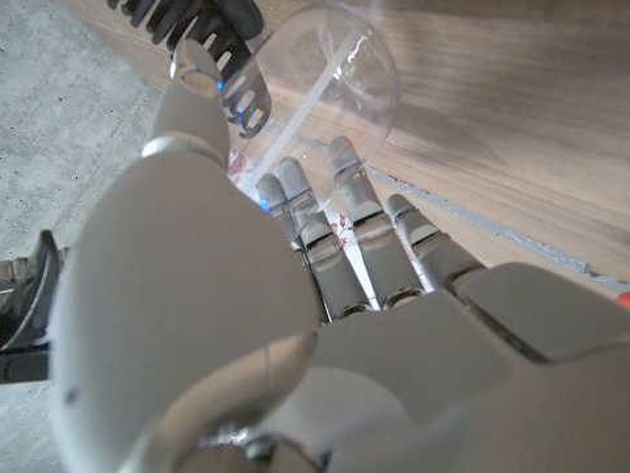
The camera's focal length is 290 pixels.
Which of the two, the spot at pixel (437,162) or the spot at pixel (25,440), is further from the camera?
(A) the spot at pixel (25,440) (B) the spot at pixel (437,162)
(A) the spot at pixel (25,440)
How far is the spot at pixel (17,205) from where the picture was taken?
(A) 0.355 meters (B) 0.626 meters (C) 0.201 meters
(B) 0.626 meters
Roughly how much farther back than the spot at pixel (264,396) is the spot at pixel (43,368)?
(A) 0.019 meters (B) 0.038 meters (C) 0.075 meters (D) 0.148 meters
(D) 0.148 meters
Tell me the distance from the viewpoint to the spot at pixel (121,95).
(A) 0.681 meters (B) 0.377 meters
(A) 0.681 meters
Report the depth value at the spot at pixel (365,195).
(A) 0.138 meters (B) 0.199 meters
(A) 0.138 meters
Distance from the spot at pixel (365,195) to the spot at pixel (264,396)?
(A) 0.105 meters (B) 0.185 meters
(A) 0.105 meters
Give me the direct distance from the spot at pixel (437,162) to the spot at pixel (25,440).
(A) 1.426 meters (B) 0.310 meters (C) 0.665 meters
(A) 1.426 meters
